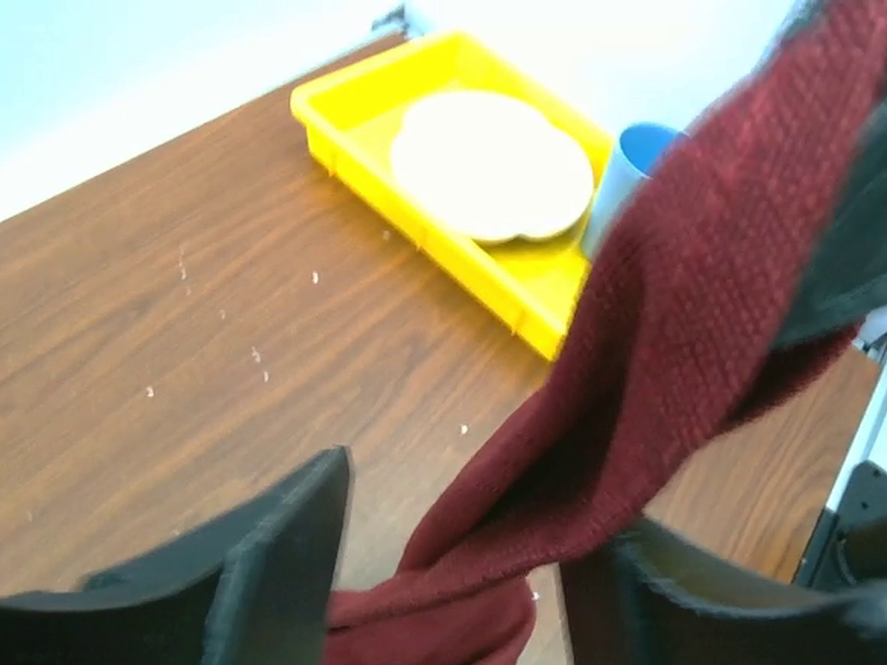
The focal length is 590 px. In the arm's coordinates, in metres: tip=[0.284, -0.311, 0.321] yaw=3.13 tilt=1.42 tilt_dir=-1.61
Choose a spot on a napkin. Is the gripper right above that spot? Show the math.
Napkin: at (638, 380)
Where the gripper would land: (391, 634)
Error right in the image ≈ 0.009 m
Error up in the image ≈ -0.026 m, after correcting for the viewing angle (in raw pixels, the point is above the landing spot)
Image right, in the arm's axes = (cos(yaw), sin(yaw)) = (cos(3.13), sin(3.13)) = (-1.000, 0.012)
Image up, in the arm's axes = (-sin(yaw), cos(yaw)) = (-0.012, -1.000)
Move = error right * image right + error up * image up = 0.009 * (-1.000, 0.012) + (-0.026) * (-0.012, -1.000) = (-0.009, 0.026) m
New position = tip + move = (0.284, -0.311) + (-0.009, 0.026) = (0.275, -0.285) m
Distance to move = sqrt((-0.009)^2 + 0.026^2) = 0.028 m
Lined up (within 0.02 m)? 0.028 >= 0.02, so no
